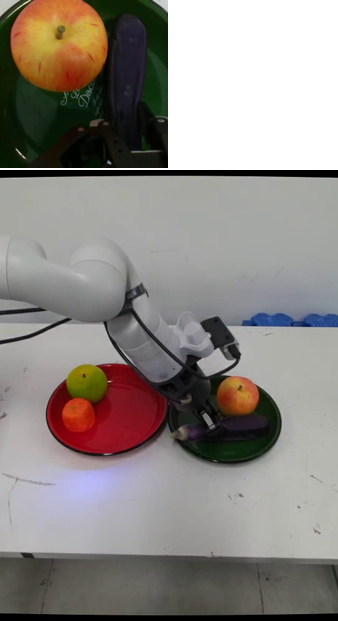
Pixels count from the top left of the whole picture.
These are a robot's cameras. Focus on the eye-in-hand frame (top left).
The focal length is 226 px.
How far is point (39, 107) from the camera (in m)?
0.24
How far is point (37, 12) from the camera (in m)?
0.17
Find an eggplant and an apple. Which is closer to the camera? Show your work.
Eggplant: at (126, 67), depth ≈ 19.9 cm
Apple: at (58, 45), depth ≈ 17.0 cm
Compare the depths: 17.0 < 19.9
Closer: apple
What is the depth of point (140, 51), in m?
0.20
